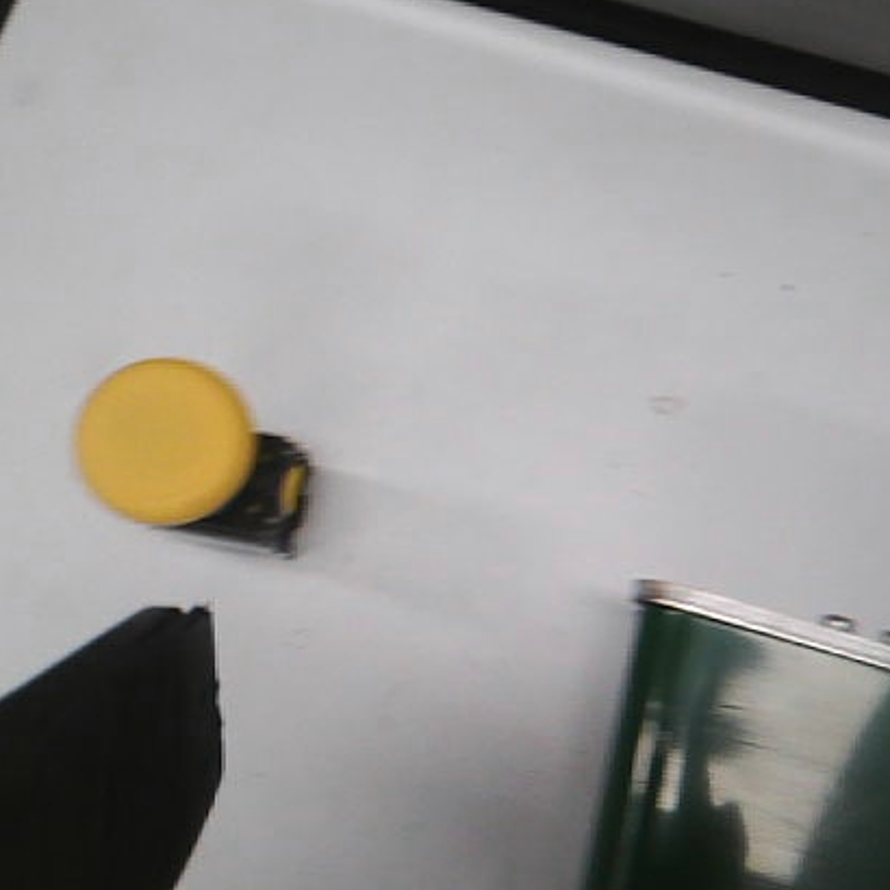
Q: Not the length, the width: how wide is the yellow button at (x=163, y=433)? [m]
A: about 0.037 metres
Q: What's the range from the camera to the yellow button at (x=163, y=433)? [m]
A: about 0.232 metres
